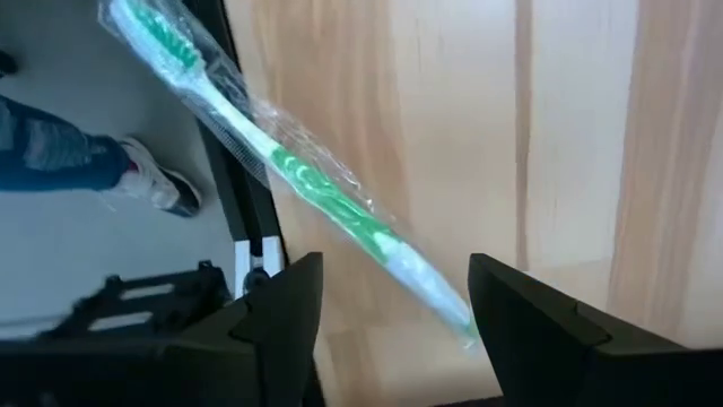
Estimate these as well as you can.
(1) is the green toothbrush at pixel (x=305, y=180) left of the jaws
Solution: Yep.
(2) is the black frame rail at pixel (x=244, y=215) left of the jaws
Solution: Yep.
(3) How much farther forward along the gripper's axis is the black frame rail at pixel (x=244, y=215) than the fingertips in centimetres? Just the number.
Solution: 4.0
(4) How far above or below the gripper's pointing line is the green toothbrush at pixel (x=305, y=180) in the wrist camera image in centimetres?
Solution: 1.7 up
